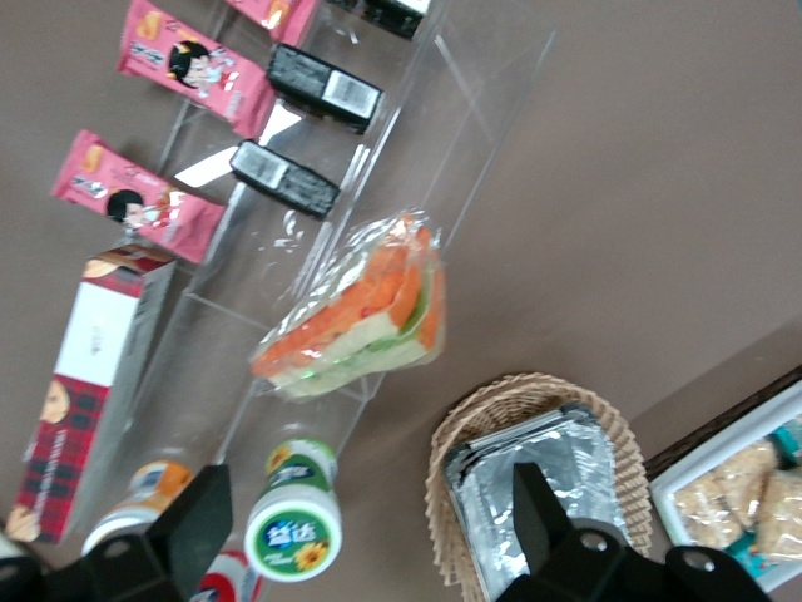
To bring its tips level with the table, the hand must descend 343 mm.
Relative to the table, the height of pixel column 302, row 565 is 233 mm.
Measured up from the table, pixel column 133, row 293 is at 114 mm.
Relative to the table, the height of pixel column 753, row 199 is 0 mm.
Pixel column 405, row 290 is 233 mm above the table.
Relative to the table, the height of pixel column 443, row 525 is 57 mm.
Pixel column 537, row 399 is 15 mm above the table.
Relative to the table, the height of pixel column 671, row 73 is 0 mm.
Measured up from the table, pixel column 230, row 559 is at 162 mm.
